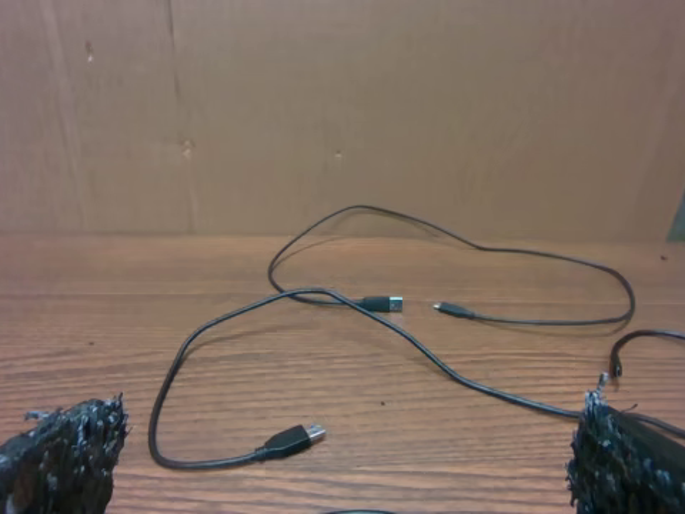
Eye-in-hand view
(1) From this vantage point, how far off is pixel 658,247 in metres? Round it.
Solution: Roughly 0.62 m.
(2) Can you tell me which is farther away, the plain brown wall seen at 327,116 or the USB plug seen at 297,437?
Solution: The plain brown wall.
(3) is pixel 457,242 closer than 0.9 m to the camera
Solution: Yes.
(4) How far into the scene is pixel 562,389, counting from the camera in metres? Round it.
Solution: Roughly 0.37 m.
